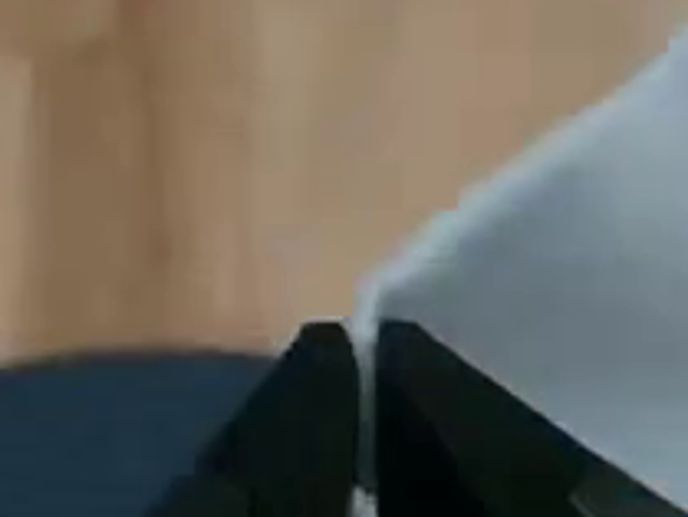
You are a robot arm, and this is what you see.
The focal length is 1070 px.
In the depth comparison of point 215,77 and point 577,495, the closer one is point 577,495.
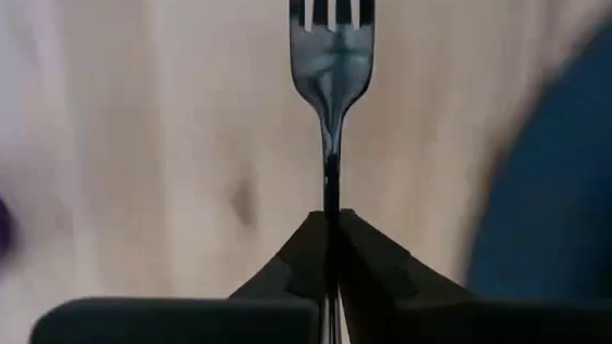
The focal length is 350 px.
In the depth comparison of point 240,283 and point 273,107, the closer one is point 273,107.
